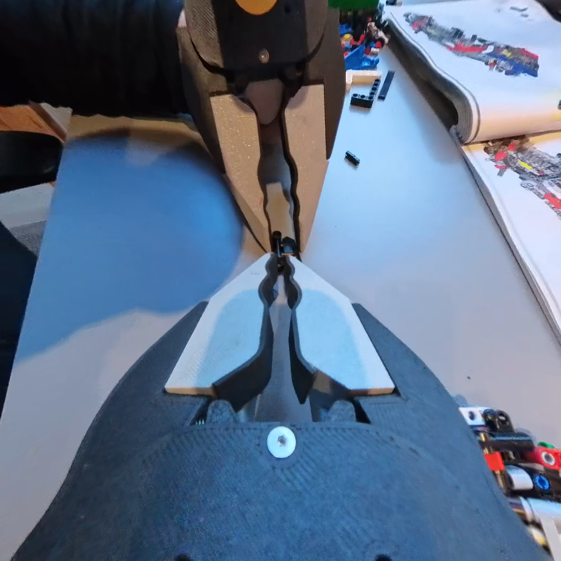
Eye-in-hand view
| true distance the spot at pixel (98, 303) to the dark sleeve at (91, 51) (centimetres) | 21 |
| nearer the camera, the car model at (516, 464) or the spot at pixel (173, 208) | car model at (516, 464) |
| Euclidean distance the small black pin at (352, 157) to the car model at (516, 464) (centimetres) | 23 |
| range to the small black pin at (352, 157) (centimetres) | 22 |
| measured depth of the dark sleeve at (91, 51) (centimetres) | 20 |
